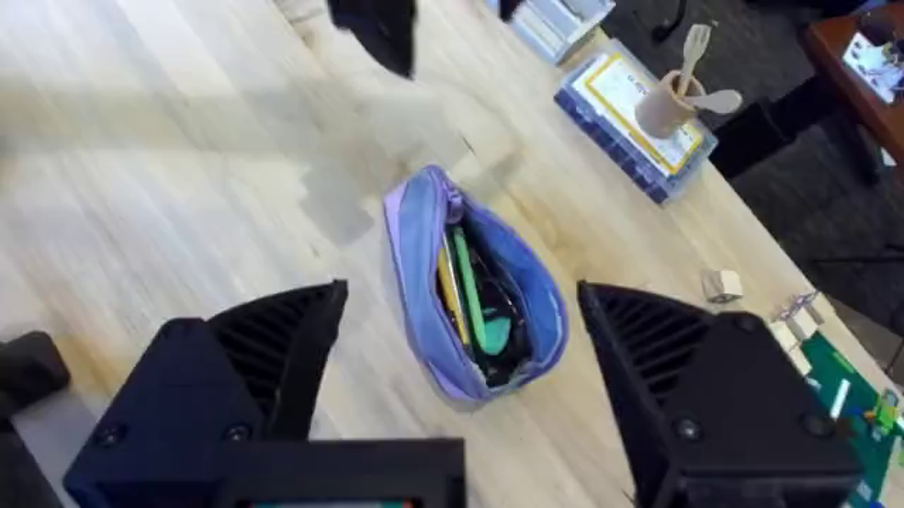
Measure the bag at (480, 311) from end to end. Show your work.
Physical size: about 21.6 cm
Edge pixels: (391, 193), (531, 379)
Size in the image = sqrt((531 - 391)^2 + (379 - 193)^2) = 233 px
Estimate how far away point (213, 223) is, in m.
0.447
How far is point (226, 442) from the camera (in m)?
0.104
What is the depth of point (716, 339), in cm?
13.2
